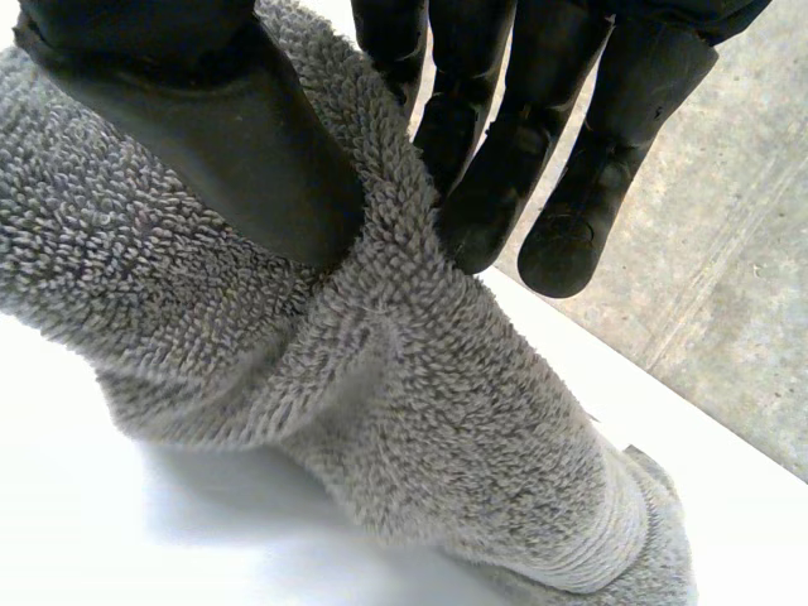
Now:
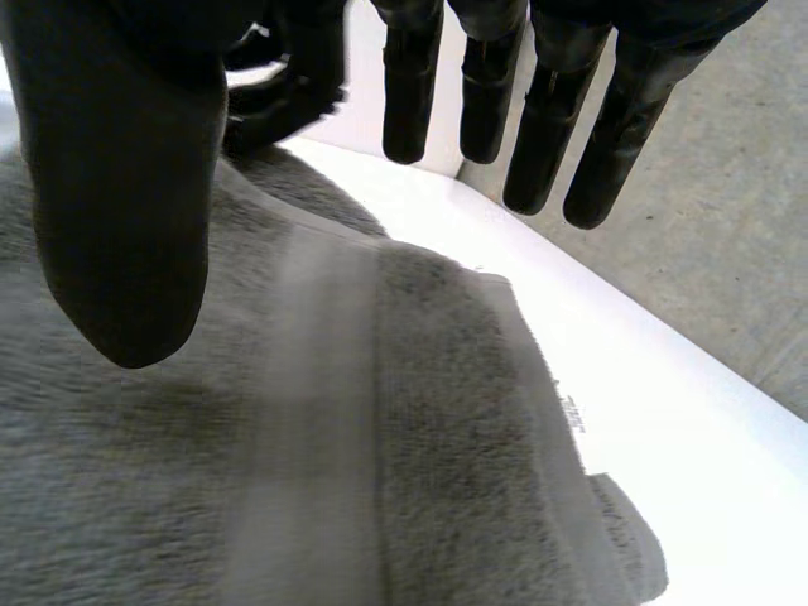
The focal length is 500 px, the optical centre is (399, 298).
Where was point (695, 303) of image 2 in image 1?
[588, 293]
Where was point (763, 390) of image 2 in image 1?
[653, 376]
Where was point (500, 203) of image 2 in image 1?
hidden
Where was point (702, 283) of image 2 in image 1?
[593, 273]
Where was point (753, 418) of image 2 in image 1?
[641, 411]
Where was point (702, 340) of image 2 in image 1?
[597, 329]
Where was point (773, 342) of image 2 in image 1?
[659, 329]
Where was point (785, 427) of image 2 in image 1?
[672, 414]
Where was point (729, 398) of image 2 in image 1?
[619, 392]
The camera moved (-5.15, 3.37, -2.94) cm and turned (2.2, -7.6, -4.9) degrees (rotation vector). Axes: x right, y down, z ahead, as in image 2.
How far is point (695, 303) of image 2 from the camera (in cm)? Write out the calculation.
Match in image 1: (588, 293)
Lens distortion: small
With the camera's turn undone = (588, 293) rotated by (-2.2, 7.6, 4.9) degrees = (667, 333)
Parallax in y = 333 - 303 = 30 px
Pixels from centre = 333 - 298 = 35 px
Depth = (focal length × move down - pixels from centre × move ahead) / parallax = (500 × 3.37 - 35 × (-2.94)) / 30 = (1685 - (-102.9)) / 30 = 1787.9 / 30 = 59.6 cm
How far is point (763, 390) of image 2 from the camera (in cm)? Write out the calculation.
Match in image 1: (653, 376)
Lens distortion: small
With the camera's turn undone = (653, 376) rotated by (-2.2, 7.6, 4.9) degrees = (736, 429)
Parallax in y = 429 - 390 = 39 px
Pixels from centre = 429 - 298 = 131 px
Depth = (focal length × move down - pixels from centre × move ahead) / parallax = (500 × 3.37 - 131 × (-2.94)) / 39 = (1685 - (-385.14)) / 39 = 2070.14 / 39 = 53.1 cm
